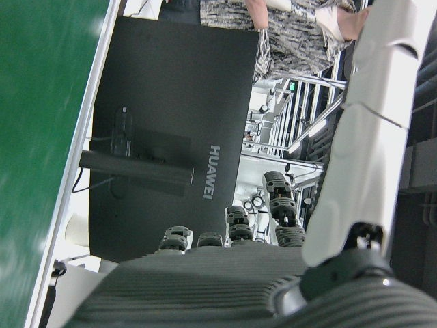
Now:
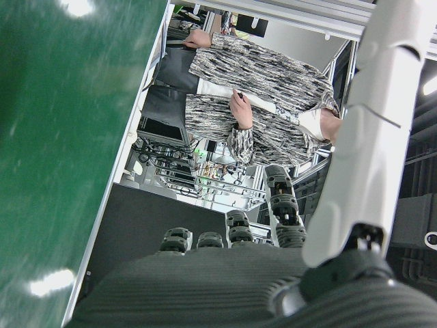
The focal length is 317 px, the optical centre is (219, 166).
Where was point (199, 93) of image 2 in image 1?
out of view
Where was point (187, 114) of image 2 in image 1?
[202, 20]
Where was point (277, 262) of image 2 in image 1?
on the gripper
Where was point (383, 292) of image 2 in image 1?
on the gripper
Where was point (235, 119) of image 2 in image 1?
[250, 21]
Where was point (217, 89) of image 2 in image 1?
out of view
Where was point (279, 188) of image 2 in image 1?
moved
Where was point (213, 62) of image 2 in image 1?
out of view
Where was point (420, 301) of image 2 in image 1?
on the gripper
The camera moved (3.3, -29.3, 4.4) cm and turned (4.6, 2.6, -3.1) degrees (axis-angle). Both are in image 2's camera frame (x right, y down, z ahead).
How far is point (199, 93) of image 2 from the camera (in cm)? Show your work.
In image 1: out of view, so can't triangulate
Depth ~ 130.2 cm
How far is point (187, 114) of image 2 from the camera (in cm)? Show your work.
In image 1: (202, 20)
Lens distortion: small
With the camera's turn undone = (202, 20) rotated by (-4.6, -2.6, 3.1) degrees = (195, 48)
Disparity in y = 48 - 114 = -66 px
Pixels from centre = 48 - 166 = -118 px
Depth = (focal length * move down - pixels from centre * move ahead) / disparity = (317 * (-29.3) - (-118) * 4.4) / (-66) = (-9288.1 - (-519.2)) / (-66) = -8768.9 / (-66) = 132.9 cm
